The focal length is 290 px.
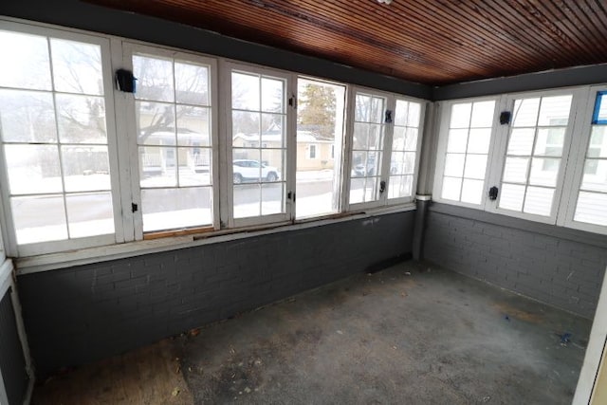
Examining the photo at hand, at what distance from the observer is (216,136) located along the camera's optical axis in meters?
2.47

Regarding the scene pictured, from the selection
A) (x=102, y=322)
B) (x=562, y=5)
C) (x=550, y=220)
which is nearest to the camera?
(x=562, y=5)

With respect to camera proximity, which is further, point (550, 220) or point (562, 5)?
point (550, 220)

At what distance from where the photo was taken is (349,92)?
3.30 m

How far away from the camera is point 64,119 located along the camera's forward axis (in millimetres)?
1920

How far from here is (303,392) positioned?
2037mm

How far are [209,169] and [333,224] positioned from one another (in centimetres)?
160

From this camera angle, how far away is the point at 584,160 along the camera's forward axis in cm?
294

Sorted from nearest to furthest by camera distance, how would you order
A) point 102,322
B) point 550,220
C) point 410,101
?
point 102,322
point 550,220
point 410,101

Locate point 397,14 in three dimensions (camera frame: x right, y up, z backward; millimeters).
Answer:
(639, 1271, -1979)

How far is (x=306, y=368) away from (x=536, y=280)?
2.90 m

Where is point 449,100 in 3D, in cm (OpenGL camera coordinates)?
(199, 140, -399)

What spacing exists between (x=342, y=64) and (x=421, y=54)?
2.62 ft

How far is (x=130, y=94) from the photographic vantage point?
2.08 m

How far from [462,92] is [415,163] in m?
1.07

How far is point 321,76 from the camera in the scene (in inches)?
120

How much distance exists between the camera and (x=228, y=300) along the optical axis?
9.19 feet

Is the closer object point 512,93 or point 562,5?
point 562,5

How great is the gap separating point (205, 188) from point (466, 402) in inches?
98.6

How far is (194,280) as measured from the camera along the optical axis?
2580 millimetres

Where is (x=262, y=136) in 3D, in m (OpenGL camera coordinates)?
(-0.39, 0.62, -2.74)

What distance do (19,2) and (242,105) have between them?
1.46 m
